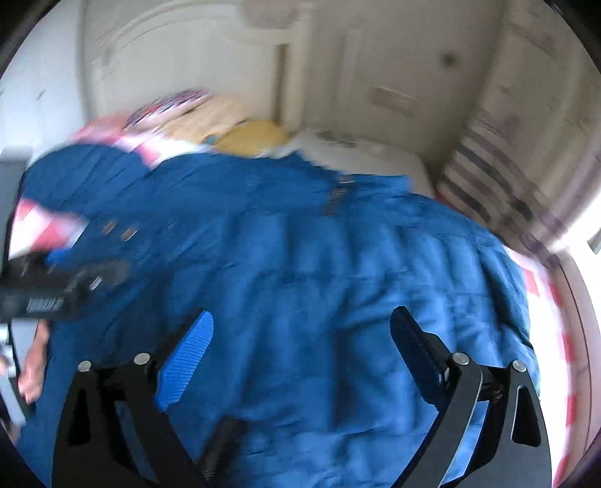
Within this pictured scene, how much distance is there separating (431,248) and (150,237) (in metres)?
0.266

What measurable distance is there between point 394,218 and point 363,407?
7.56 inches

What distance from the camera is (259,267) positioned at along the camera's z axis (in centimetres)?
17.3

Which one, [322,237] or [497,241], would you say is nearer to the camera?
[322,237]

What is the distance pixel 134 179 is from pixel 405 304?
1.113ft

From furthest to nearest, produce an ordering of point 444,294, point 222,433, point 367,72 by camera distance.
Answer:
point 367,72 → point 444,294 → point 222,433

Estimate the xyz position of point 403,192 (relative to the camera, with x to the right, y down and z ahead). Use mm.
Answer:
(137, -76, 284)

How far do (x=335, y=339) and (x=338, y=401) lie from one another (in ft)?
0.135

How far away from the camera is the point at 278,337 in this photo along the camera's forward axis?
5.39 inches

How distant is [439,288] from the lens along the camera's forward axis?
16.8 cm

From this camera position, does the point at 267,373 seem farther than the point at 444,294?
No

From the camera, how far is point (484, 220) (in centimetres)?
53.6

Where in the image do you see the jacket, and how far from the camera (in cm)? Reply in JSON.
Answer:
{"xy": [301, 263], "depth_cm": 17.7}

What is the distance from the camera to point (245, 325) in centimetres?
13.9

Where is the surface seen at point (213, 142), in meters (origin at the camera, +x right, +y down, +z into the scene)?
(-0.315, -0.383, 0.728)

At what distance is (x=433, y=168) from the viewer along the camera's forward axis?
2.834 ft

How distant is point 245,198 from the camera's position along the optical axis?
23.6 centimetres

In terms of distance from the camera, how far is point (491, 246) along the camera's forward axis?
220 millimetres
